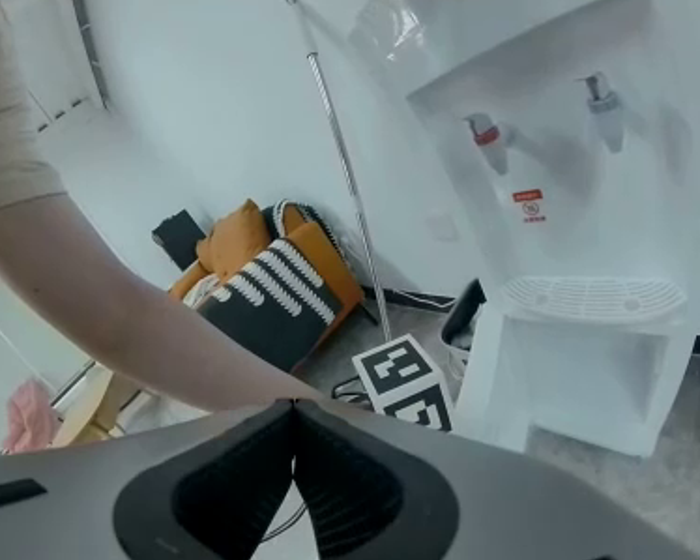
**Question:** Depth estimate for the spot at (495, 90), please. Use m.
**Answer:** 0.2 m

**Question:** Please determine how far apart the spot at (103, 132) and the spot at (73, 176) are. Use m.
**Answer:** 0.6 m

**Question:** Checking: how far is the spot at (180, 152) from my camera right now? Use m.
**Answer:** 1.7 m

